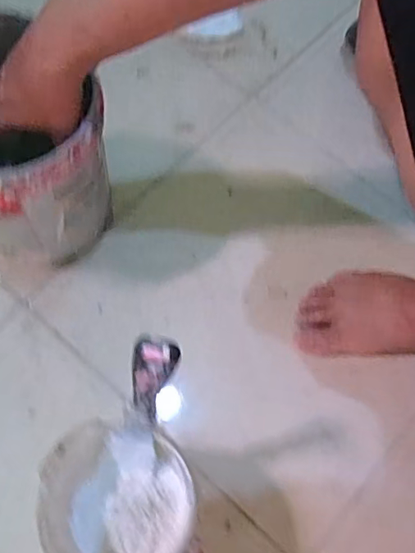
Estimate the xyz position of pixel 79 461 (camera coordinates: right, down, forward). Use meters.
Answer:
(-0.104, 0.151, 0.406)

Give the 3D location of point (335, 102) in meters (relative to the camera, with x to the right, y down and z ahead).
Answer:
(0.170, -0.231, 0.712)

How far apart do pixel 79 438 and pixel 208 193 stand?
34.7 cm

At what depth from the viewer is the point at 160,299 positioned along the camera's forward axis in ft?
1.942

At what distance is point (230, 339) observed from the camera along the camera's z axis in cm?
58.6

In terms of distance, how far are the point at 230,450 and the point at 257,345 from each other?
0.120 metres

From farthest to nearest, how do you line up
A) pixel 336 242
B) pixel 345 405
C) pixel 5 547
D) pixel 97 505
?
pixel 336 242
pixel 345 405
pixel 5 547
pixel 97 505

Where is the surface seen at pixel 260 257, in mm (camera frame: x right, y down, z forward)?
(62, -22, 615)

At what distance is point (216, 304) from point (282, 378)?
0.111 m

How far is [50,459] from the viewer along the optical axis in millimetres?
395

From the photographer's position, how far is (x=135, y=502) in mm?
420

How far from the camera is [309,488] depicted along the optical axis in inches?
20.78

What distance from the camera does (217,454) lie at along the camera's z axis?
53.2 cm

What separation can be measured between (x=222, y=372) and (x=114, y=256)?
0.595ft

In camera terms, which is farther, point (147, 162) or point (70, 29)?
point (147, 162)

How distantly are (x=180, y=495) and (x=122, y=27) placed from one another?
37.1 cm

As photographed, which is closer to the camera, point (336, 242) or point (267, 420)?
point (267, 420)

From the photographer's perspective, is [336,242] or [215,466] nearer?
[215,466]

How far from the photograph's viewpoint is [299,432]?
549 millimetres

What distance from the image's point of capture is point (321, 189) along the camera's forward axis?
663mm

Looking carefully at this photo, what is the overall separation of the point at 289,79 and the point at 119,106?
0.766 ft

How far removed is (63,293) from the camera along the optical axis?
574 mm

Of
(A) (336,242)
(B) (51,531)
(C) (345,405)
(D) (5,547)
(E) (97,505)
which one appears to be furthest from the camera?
(A) (336,242)
